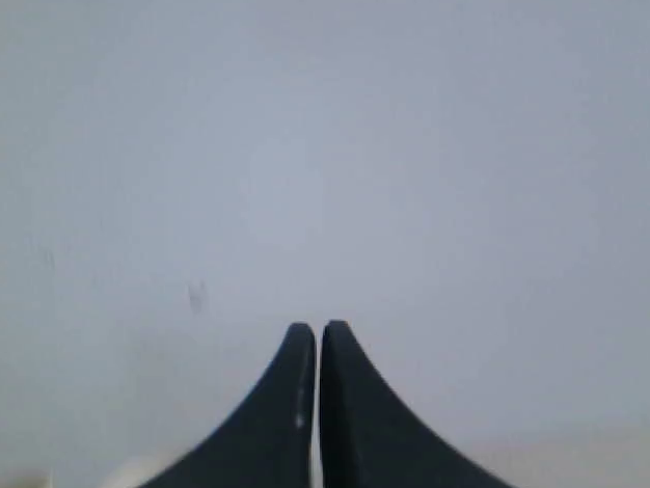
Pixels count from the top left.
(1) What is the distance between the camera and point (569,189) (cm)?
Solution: 57.8 centimetres.
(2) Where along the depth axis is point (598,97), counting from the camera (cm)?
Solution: 55.9 centimetres.
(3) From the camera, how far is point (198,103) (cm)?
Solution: 54.6 centimetres.
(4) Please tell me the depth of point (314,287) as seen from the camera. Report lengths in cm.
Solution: 58.7 centimetres.
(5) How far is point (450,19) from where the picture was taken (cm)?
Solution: 53.9 centimetres.
